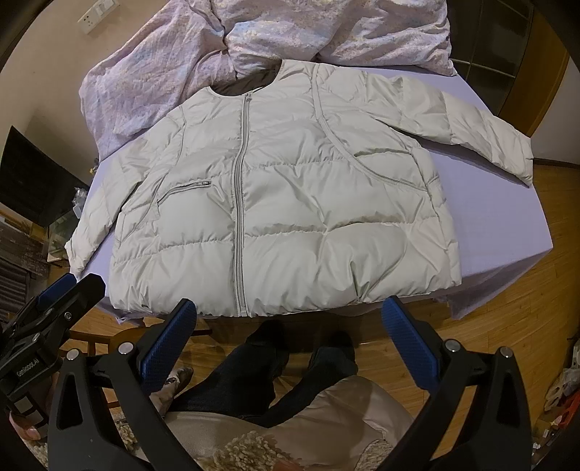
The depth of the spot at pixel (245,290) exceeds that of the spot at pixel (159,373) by 19.2 centimetres.
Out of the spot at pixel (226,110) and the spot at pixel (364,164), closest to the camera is the spot at pixel (364,164).
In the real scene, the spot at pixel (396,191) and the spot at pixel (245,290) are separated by 22.7 centimetres, point to point.
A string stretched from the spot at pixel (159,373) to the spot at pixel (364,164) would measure 31.1 centimetres.
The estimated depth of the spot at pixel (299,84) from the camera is 40.1 centimetres.
